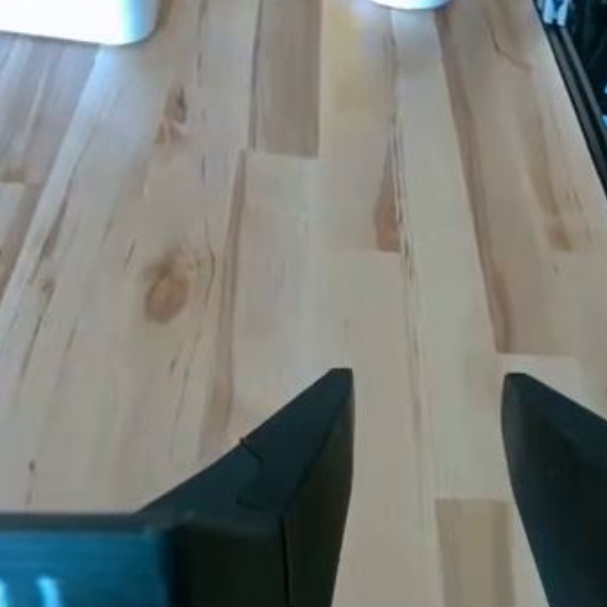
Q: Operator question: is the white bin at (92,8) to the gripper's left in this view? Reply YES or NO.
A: YES
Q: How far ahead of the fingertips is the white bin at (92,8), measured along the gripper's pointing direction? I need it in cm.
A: 26.7 centimeters
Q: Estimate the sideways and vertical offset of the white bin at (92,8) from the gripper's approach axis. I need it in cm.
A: left 17.8 centimeters; up 10.0 centimeters
